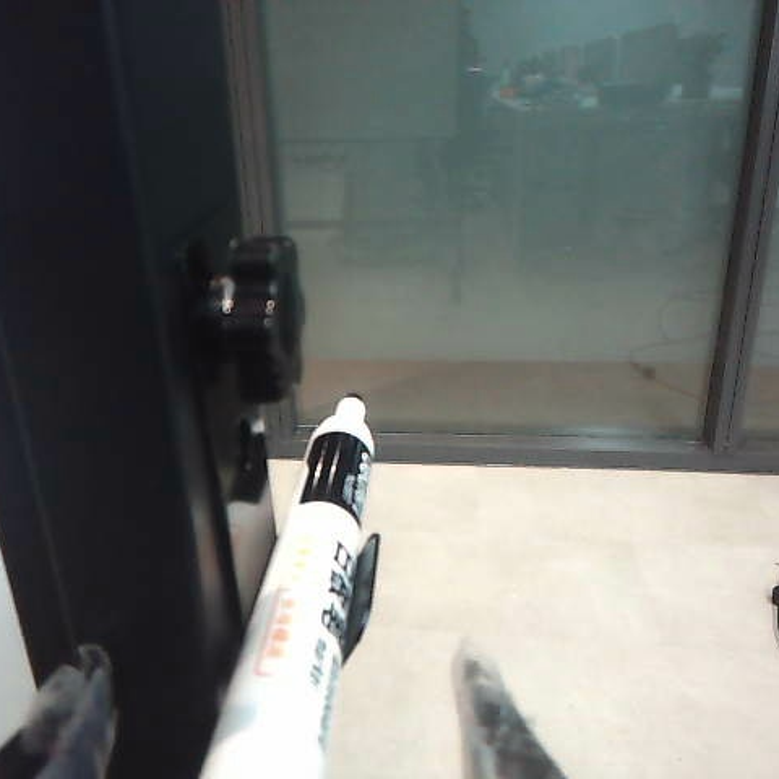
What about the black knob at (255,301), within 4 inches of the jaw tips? Yes.
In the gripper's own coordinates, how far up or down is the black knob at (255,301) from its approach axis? Up: 1.8 inches.
